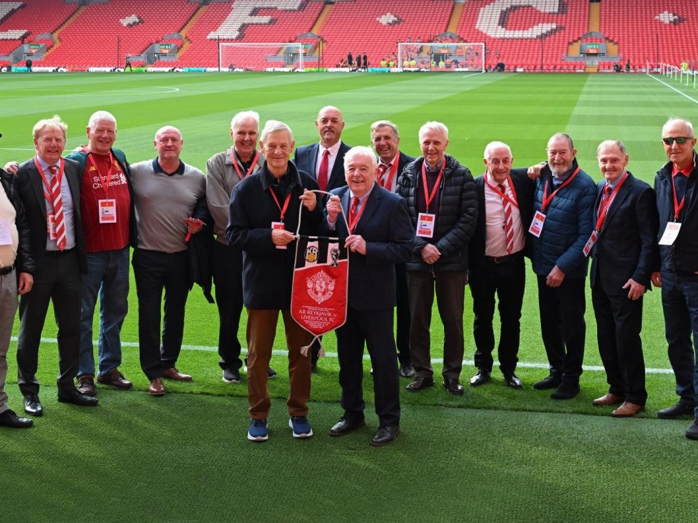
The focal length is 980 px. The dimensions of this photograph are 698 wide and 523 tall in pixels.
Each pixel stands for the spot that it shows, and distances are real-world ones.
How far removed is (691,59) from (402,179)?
219ft

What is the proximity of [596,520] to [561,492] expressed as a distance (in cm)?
35

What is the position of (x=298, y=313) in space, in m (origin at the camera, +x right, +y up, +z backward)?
(-0.31, -0.31, -5.92)

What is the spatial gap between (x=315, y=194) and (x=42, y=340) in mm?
3355

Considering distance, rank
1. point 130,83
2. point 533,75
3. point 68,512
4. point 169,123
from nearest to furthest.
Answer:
point 68,512 < point 169,123 < point 130,83 < point 533,75

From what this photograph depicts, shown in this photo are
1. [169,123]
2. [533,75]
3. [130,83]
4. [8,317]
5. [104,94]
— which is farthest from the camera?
[533,75]

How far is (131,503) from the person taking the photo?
205 inches

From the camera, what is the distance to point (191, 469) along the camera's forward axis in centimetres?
567

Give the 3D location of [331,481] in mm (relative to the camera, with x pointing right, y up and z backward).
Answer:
(-101, -1246, -5526)

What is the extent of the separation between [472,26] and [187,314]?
70.7 metres

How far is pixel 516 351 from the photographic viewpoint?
7321mm

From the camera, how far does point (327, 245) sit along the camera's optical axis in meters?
5.86

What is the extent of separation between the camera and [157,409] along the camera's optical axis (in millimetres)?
6691

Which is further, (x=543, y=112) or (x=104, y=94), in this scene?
(x=104, y=94)

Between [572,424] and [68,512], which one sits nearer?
[68,512]

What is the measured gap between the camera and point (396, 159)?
7260 mm

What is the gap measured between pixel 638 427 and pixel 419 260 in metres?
1.84

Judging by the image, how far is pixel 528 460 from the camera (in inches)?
230

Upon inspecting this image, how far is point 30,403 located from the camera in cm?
656

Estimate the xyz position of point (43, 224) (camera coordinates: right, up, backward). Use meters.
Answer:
(-1.98, 0.24, -6.30)

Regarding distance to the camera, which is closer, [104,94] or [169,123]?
[169,123]

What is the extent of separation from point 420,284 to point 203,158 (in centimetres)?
1273

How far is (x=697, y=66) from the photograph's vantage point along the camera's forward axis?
2618 inches
